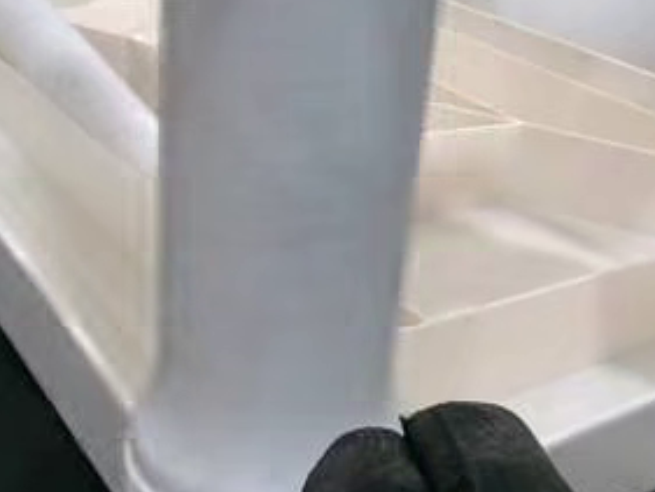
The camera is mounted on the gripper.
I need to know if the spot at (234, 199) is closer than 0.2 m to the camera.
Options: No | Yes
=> Yes
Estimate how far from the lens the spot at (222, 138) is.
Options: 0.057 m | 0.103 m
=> 0.103 m
